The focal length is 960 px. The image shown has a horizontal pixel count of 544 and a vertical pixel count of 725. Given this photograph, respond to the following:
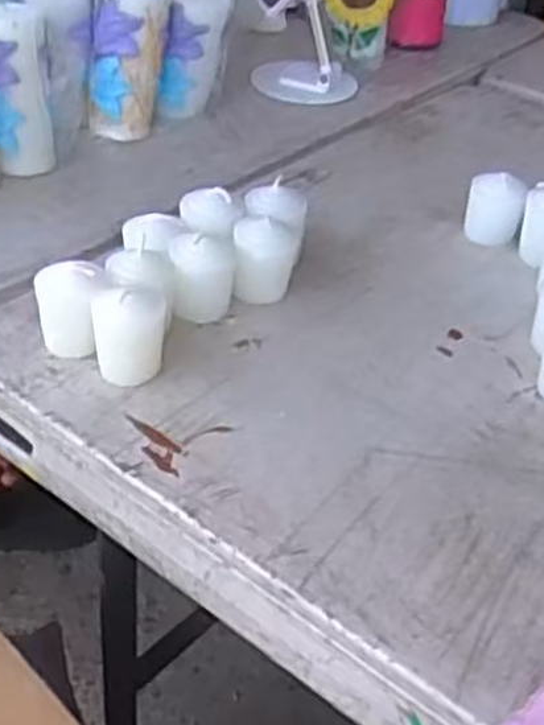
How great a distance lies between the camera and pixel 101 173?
712 millimetres

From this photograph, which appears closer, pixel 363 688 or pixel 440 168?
pixel 363 688

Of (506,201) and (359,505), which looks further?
(506,201)

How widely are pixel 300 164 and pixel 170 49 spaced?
135mm

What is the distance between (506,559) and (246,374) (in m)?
0.169

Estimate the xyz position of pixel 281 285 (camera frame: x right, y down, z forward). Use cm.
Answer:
(0.6, -4.6, 57.4)

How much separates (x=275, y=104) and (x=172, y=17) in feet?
0.474

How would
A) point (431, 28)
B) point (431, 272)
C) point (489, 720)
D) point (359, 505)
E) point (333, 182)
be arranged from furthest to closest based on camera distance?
point (431, 28)
point (333, 182)
point (431, 272)
point (359, 505)
point (489, 720)

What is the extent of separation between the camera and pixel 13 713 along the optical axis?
0.395 m

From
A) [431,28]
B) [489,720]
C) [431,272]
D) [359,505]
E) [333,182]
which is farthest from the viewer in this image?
[431,28]

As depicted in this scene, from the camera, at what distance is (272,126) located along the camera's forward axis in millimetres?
821

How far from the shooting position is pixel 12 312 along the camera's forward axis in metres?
0.556

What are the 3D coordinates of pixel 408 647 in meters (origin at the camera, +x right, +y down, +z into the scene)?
(0.055, 0.115, 0.385)

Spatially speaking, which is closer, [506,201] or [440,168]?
[506,201]

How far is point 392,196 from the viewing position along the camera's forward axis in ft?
2.339

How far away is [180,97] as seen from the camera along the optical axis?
786mm

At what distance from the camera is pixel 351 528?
43.4 centimetres

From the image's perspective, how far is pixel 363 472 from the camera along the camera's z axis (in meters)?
0.465

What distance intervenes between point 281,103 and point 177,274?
1.199 ft

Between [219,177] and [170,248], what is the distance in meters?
0.204

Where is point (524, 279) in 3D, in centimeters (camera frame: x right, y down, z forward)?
(16.2, -5.3, 62.4)

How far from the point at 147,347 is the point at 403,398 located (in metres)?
0.140

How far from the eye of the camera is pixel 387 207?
697 millimetres
